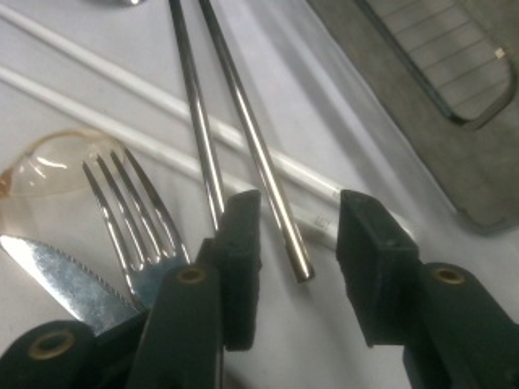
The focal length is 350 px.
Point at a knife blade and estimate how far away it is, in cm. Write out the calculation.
Pixel: (81, 292)
Edge pixels: (50, 293), (76, 262)
Span in the image = √((76 − 50)² + (293 − 262)²) = 40 px
Physical span ≈ 1.3 cm
Distance = focal length × physical span / span in the image = 350 × 1.3 / 40 = 11.4 cm
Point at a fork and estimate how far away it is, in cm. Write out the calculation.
Pixel: (161, 255)
Edge pixels: (110, 236), (169, 214)
Span in the image = √((169 − 110)² + (236 − 214)²) = 63 px
Physical span ≈ 2.4 cm
Distance = focal length × physical span / span in the image = 350 × 2.4 / 63 = 13.3 cm
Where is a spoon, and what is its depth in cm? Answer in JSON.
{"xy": [42, 174], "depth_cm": 13.9}
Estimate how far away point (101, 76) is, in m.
0.15
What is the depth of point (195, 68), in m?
0.15
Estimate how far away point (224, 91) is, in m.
0.15
